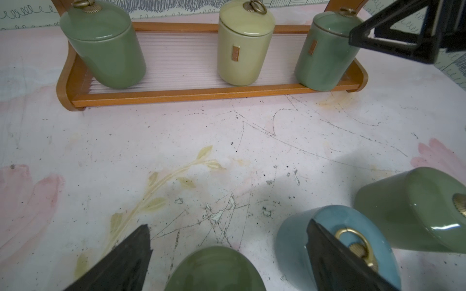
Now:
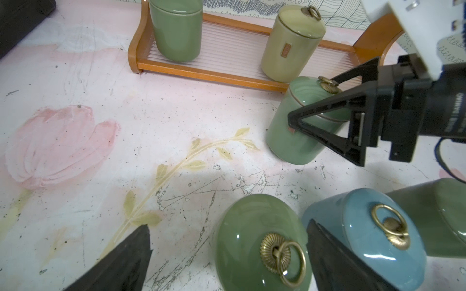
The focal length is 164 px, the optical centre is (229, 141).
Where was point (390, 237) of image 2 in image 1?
hidden
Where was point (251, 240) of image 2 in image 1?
out of view
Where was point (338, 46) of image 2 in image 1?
[301, 29]
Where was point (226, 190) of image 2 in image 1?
[191, 225]
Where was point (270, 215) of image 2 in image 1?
[216, 278]
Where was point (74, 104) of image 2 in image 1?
[6, 165]
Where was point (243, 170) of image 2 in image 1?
[209, 197]
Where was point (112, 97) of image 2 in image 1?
[51, 145]
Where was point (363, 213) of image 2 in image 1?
hidden
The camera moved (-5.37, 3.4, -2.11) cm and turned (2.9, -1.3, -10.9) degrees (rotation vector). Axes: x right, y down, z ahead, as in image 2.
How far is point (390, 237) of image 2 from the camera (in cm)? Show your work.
Same point in image 1: hidden, so can't triangulate
Estimated depth: about 12.7 cm
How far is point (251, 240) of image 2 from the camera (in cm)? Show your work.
Same point in image 1: out of view, so can't triangulate
Estimated depth: about 11.2 cm
